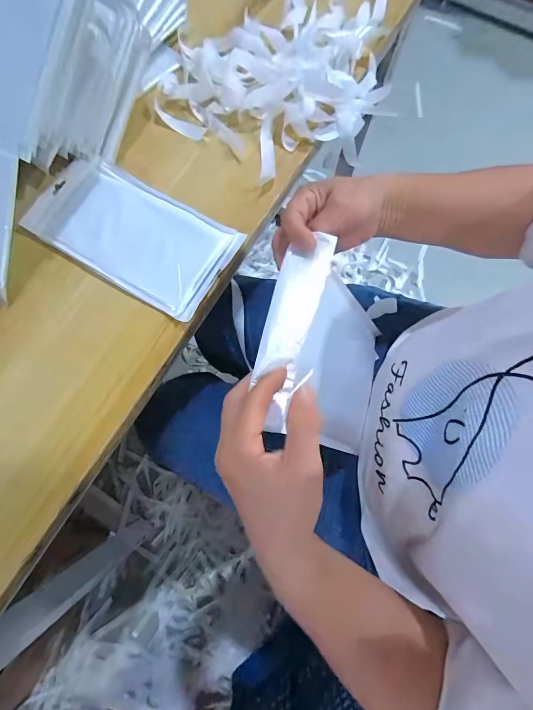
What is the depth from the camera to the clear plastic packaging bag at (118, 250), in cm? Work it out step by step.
Edge pixels: (41, 193), (212, 286)
Actual span across the view ≈ 23.8 cm
Span in pixels = √((212 − 41)² + (286 − 193)²) = 195 px
Focal length ≈ 320 px
Distance = focal length × actual span / span in pixels = 320 × 23.8 / 195 = 39.1 cm
